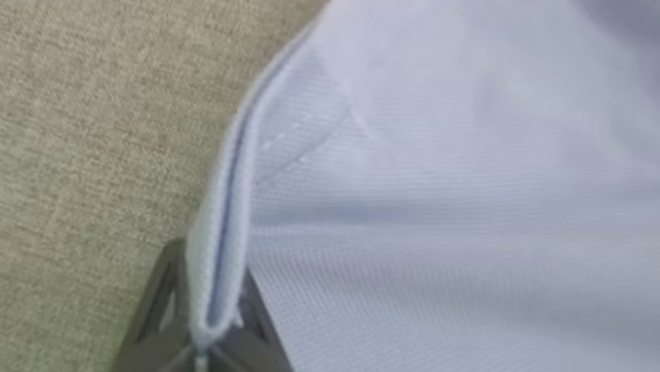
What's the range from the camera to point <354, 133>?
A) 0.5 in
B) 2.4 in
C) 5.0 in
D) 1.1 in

C

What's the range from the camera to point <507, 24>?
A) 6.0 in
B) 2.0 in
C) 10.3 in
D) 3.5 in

A

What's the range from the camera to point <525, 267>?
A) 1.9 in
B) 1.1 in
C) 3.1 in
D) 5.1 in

D

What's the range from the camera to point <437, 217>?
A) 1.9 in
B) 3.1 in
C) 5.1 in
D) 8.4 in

C

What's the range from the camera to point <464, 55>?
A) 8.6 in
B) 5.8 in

B

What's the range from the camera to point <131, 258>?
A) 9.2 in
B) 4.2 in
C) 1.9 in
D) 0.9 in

B

